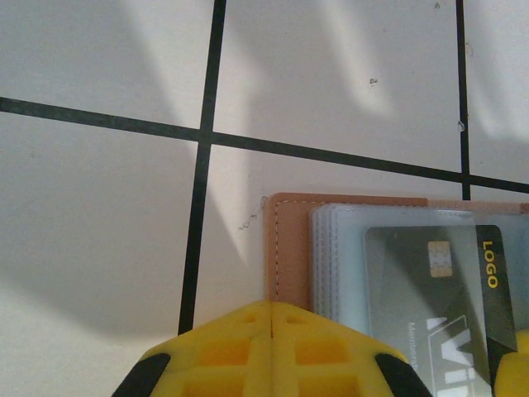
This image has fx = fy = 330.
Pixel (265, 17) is 0.0 centimeters above the floor.
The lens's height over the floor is 9.7 centimeters.
